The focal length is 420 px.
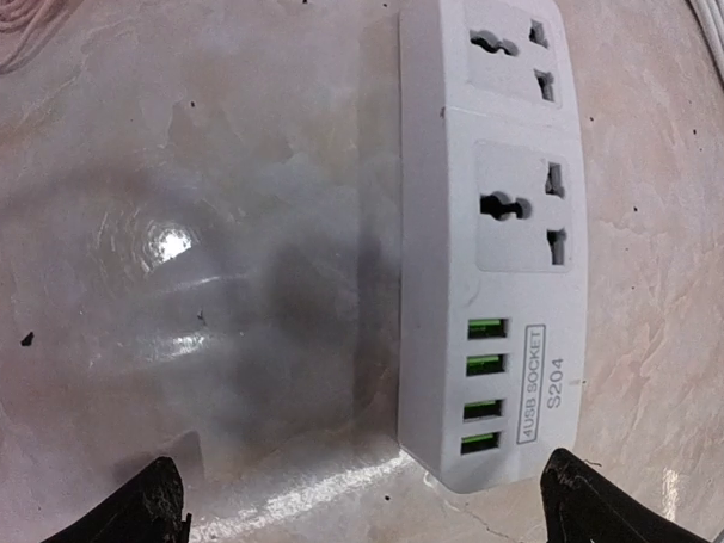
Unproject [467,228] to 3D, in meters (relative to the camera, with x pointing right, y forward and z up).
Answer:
(0.026, 0.103, 0.011)

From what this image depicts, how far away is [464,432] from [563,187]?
2.94 inches

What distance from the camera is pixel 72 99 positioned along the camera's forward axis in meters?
0.10

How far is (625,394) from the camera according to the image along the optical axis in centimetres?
15.9

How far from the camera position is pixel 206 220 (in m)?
0.12

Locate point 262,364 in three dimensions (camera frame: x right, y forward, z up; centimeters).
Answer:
(-2.9, 11.9, -2.7)

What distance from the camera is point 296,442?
0.399 feet

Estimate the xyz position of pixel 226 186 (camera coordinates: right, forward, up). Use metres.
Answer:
(-0.039, 0.117, 0.025)

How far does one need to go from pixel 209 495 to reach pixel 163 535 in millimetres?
35

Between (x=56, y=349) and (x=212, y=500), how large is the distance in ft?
0.22

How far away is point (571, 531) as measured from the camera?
0.257ft

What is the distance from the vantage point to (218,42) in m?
0.12

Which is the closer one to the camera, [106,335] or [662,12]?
[106,335]

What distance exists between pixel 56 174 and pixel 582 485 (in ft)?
0.53

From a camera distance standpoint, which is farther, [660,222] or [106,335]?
[660,222]

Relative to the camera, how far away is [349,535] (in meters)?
0.12

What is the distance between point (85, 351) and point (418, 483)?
0.12 meters

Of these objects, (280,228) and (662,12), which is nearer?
(280,228)

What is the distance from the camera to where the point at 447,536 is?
135 millimetres

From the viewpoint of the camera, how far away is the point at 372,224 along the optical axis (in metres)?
0.13

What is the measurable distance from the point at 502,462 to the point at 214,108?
5.24 inches
